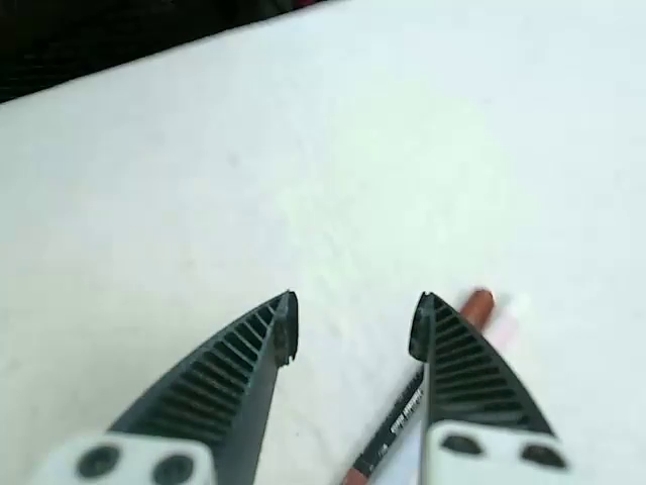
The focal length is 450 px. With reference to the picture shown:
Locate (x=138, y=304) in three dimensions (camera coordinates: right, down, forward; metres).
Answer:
(-0.123, 0.039, 0.291)

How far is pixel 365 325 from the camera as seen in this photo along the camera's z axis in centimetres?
27.3

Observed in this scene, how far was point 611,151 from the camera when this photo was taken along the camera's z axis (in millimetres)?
309

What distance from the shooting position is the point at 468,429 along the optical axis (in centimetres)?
7.8

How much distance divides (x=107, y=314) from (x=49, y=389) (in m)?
0.052

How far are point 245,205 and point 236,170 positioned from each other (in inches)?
1.26

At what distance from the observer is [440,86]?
353 millimetres

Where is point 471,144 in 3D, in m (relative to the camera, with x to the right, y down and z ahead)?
(0.099, -0.070, 0.325)

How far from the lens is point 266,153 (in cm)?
33.9

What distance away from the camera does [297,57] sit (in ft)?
1.247

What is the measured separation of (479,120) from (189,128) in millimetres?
221

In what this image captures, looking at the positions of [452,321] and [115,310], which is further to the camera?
[115,310]

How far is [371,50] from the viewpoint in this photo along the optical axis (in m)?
0.376

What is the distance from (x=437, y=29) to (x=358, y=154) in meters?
0.139

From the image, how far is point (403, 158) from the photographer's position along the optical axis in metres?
0.326

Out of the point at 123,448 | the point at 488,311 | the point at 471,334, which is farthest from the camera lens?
the point at 488,311

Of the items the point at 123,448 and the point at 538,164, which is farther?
the point at 538,164
